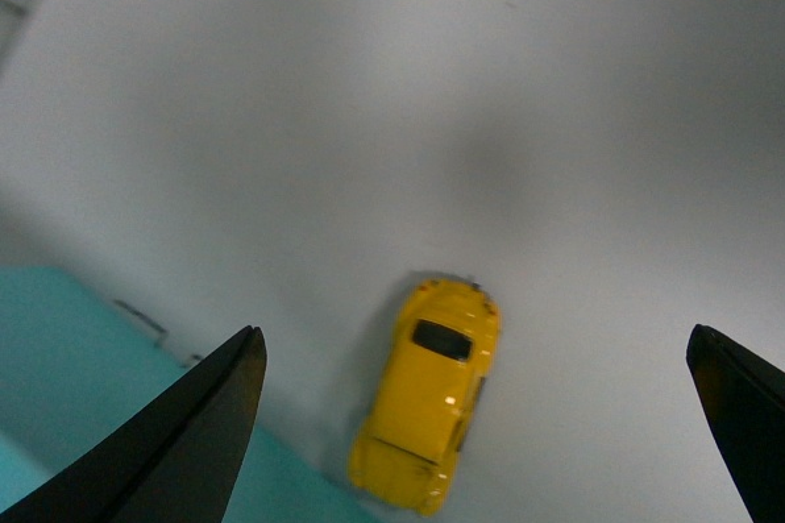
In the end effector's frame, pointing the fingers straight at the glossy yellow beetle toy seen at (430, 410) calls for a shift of 5 mm left and 99 mm down.
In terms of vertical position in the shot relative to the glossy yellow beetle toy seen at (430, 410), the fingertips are further up.
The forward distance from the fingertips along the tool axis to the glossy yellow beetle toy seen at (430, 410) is 64 mm.
